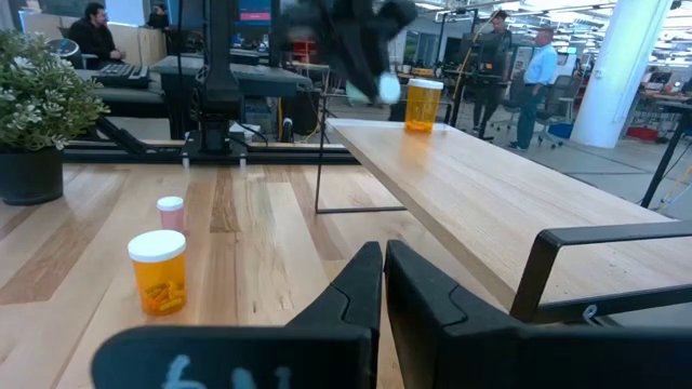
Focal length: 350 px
If the right side of the image is trimmed away right up to the gripper, is the pink bottle located at <169, 204> removed?
[a] no [b] yes
Answer: [a] no
Which vertical rule-of-thirds line is the white cap located at <157, 246> farther from: left or right?
[a] right [b] left
Answer: [a] right
